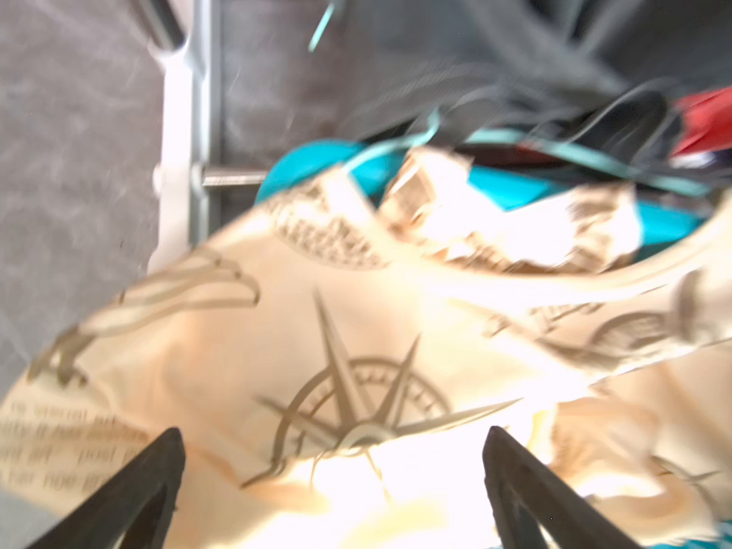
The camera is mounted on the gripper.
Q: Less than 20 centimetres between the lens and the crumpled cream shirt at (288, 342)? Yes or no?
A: Yes
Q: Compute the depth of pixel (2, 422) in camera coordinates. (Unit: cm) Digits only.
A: 9.3
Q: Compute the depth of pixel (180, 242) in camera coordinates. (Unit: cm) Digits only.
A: 17.9
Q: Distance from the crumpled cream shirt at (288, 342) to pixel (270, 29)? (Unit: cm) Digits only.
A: 27.3
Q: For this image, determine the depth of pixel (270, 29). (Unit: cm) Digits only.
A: 26.1
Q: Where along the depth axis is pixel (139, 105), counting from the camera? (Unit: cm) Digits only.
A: 22.9
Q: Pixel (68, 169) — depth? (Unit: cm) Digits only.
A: 21.2
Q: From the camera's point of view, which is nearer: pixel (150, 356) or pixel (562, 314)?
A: pixel (150, 356)
